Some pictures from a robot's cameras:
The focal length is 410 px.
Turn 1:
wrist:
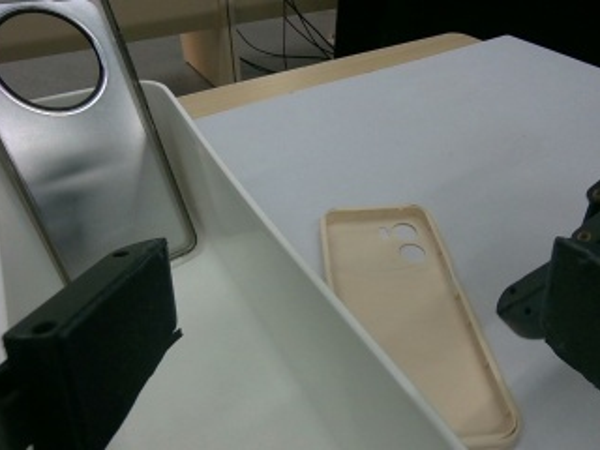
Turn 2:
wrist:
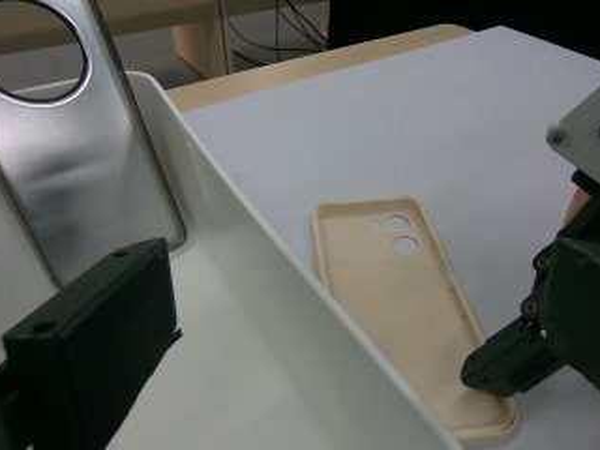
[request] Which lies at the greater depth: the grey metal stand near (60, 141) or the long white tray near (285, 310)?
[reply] grey metal stand
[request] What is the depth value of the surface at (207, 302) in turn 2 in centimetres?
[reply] 24.3
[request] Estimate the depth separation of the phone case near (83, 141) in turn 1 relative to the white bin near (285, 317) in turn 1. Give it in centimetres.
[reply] 5.3
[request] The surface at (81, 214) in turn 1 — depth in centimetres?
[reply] 24.3
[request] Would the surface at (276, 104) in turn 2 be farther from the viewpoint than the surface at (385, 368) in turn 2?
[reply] Yes
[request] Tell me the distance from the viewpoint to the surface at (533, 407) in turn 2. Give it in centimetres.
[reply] 19.7
